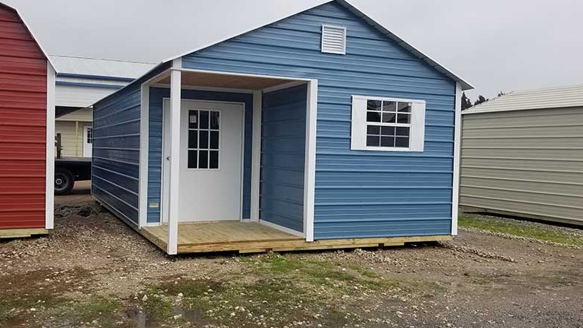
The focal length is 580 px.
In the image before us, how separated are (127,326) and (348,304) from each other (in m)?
1.94

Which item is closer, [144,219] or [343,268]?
[343,268]

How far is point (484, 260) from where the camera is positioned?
301 inches

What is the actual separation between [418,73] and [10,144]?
18.1ft

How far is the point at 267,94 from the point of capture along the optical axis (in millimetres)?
8760

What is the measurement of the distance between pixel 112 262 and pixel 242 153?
9.47 ft

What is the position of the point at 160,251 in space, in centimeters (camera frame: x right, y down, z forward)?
(-165, 111, 728)

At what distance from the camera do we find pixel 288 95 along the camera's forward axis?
8.16 metres

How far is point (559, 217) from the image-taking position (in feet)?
37.9

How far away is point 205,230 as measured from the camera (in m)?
7.96

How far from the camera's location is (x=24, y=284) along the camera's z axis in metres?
5.57

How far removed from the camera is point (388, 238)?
26.3 ft

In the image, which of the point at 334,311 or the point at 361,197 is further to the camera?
the point at 361,197

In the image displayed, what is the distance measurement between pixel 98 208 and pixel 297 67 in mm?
6298

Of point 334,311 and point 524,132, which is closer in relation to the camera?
point 334,311

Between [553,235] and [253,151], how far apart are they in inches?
216

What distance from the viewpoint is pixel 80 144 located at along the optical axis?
21880 millimetres

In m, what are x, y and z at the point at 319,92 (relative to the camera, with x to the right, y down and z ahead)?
(0.36, -0.93, 7.53)

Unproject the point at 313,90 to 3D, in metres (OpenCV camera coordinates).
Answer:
(0.28, -0.94, 7.46)

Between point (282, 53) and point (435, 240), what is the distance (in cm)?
343

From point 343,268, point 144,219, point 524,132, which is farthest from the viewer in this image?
point 524,132

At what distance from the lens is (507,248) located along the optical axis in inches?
342

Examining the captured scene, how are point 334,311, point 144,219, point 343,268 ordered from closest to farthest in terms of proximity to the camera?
1. point 334,311
2. point 343,268
3. point 144,219
